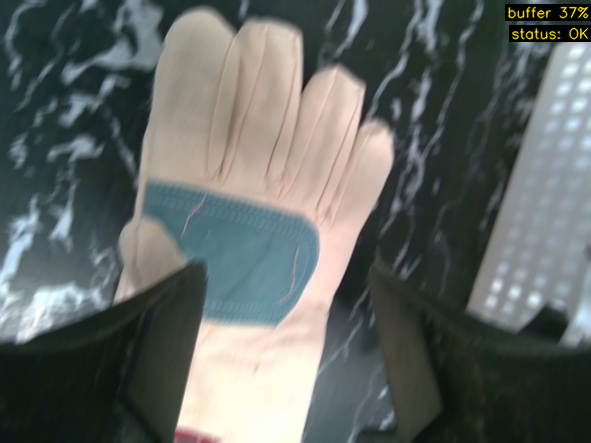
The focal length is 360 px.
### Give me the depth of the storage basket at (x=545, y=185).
About 0.275 meters.

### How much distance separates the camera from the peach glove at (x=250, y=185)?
About 0.189 meters.

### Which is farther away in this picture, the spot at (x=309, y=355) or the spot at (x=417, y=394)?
The spot at (x=309, y=355).

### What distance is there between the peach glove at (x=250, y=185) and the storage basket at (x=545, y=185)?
About 0.234 meters.

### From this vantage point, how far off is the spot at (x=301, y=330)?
About 0.218 meters.

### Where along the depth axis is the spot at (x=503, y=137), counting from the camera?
About 0.297 meters.

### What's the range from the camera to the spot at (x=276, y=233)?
About 0.197 meters.

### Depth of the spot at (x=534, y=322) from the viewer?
About 0.217 meters.

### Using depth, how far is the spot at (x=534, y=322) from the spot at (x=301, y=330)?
About 0.141 meters.

